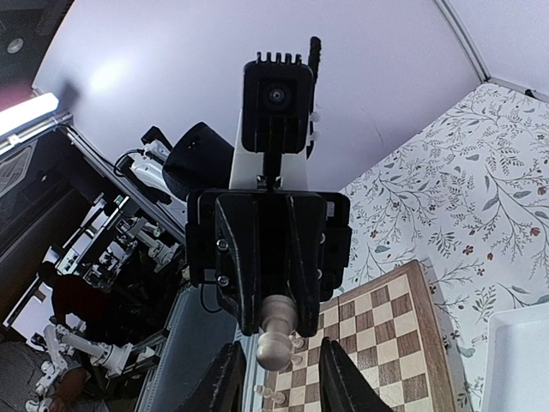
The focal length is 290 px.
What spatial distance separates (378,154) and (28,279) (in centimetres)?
386.9

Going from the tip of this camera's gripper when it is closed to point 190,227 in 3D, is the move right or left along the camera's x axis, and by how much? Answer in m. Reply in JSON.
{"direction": "left", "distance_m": 0.054}

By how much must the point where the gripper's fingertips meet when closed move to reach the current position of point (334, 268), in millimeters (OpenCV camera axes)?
(35, -12, 84)

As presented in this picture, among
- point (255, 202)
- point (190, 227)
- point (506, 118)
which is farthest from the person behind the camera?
point (506, 118)

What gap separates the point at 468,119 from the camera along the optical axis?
1.774 feet

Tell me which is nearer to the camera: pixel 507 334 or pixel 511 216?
pixel 507 334

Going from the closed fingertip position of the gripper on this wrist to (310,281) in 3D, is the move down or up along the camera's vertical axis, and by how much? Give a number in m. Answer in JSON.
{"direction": "up", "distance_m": 0.022}

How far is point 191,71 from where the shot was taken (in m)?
0.674

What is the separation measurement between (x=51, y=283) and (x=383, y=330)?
352.5cm

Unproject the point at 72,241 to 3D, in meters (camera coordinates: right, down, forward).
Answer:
(-2.736, 0.507, 3.263)

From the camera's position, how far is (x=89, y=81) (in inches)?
26.79

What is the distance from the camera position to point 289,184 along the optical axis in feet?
0.600

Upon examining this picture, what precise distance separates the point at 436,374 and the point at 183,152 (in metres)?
0.344

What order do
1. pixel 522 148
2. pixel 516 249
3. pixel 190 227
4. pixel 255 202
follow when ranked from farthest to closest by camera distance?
pixel 522 148 → pixel 516 249 → pixel 190 227 → pixel 255 202

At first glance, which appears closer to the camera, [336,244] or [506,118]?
[336,244]

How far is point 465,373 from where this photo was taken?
0.244 meters

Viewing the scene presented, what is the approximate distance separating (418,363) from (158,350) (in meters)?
0.874

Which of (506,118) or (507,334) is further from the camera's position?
(506,118)

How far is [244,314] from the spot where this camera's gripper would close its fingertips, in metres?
0.020

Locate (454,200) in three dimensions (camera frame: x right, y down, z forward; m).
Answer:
(0.308, -0.006, 0.441)

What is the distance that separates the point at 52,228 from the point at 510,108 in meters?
4.414

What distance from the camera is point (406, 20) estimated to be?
0.577m

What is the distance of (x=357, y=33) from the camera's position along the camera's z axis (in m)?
0.609

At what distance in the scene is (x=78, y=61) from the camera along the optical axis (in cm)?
64.8

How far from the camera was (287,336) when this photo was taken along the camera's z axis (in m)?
0.088

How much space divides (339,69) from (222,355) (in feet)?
2.341

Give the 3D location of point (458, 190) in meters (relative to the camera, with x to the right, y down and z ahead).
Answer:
(0.320, -0.023, 0.444)
